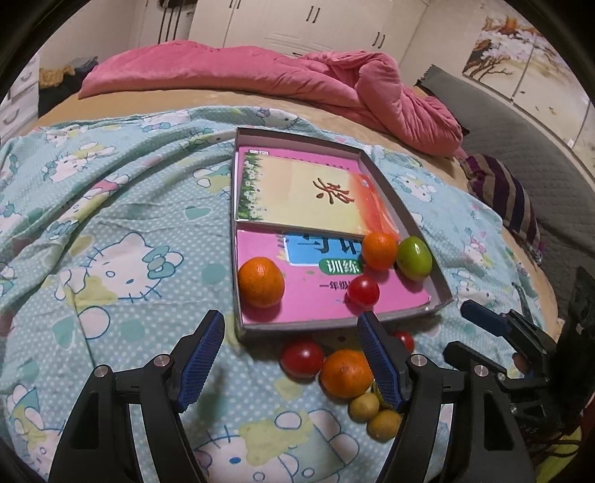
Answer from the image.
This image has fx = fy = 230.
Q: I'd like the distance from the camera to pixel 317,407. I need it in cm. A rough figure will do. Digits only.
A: 14
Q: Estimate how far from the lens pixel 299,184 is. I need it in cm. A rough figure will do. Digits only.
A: 28
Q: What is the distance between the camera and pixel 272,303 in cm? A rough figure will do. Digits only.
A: 17
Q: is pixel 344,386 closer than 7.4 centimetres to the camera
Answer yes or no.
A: no
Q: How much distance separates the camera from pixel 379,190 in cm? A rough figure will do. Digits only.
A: 33
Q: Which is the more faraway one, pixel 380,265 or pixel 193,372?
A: pixel 380,265
